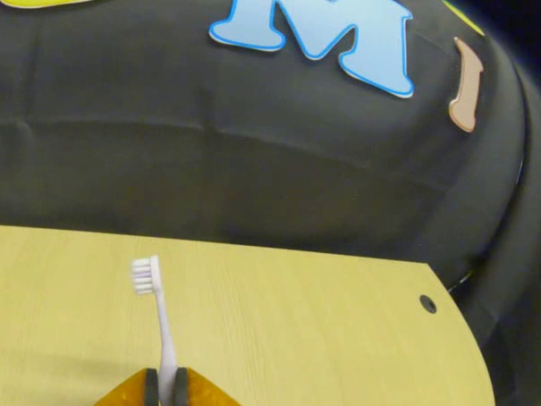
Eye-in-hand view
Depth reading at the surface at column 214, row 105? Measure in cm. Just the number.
42.6

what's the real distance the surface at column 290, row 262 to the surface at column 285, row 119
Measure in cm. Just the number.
28.7

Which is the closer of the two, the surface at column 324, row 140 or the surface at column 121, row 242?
surface at column 121, row 242

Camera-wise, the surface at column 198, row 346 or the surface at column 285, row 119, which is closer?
surface at column 198, row 346

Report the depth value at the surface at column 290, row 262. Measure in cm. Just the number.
52.8

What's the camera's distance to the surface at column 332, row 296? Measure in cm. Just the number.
47.0

